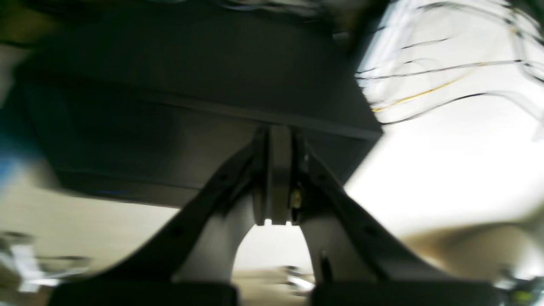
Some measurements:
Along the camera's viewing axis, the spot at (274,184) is 90 millimetres out.
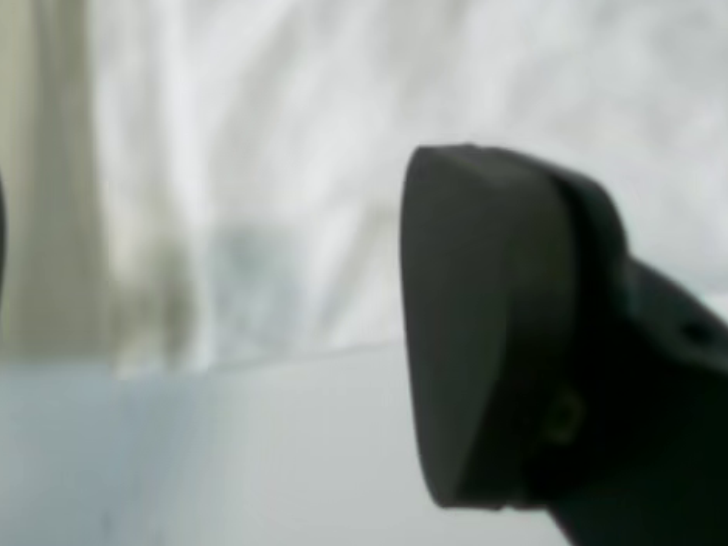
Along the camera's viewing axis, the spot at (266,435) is 147 millimetres out.
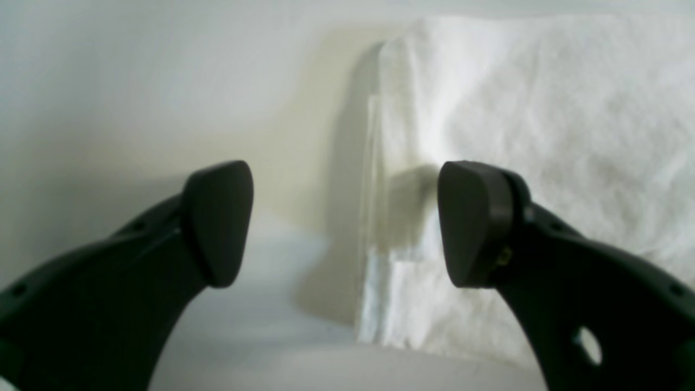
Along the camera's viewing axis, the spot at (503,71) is 132 millimetres out.
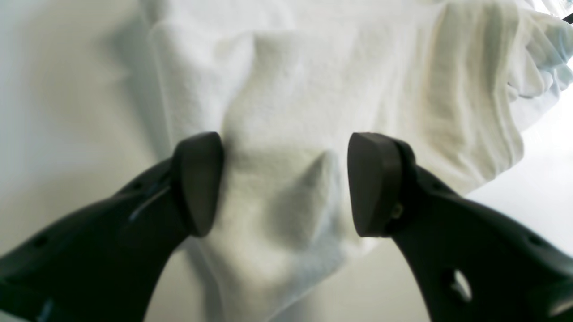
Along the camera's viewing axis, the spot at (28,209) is 90 millimetres out.
